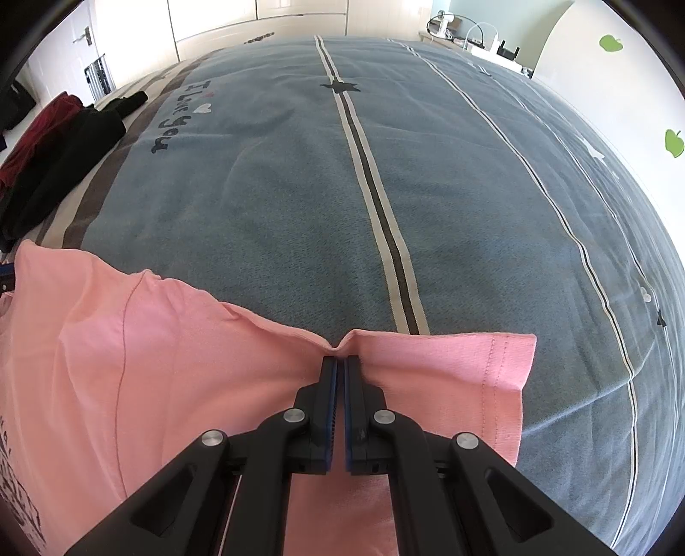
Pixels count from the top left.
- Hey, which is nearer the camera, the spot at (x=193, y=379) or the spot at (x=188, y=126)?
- the spot at (x=193, y=379)
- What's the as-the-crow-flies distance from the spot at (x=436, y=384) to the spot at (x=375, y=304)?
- 5.1 centimeters
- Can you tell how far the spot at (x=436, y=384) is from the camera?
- 10.7 centimeters
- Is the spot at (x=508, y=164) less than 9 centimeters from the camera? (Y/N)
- N
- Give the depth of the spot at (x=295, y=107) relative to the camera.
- 21.7 centimeters
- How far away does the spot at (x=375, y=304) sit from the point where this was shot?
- 13.6 centimeters
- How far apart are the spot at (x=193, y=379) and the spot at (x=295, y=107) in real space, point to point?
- 25.7 centimeters
